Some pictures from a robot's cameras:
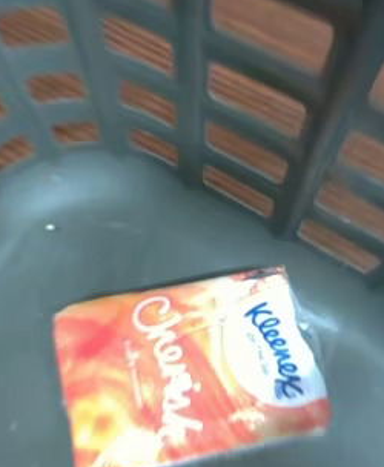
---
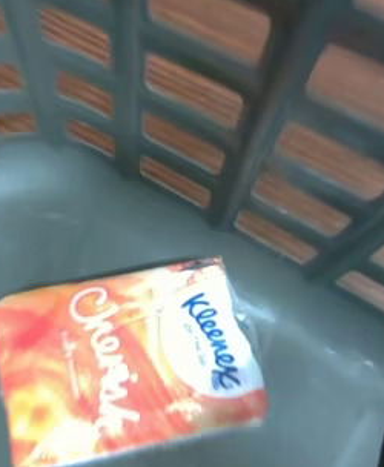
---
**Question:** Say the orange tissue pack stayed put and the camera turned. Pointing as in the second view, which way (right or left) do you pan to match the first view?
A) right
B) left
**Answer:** B

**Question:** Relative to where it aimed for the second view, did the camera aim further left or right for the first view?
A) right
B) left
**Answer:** B

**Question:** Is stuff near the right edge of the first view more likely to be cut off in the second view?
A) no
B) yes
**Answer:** A

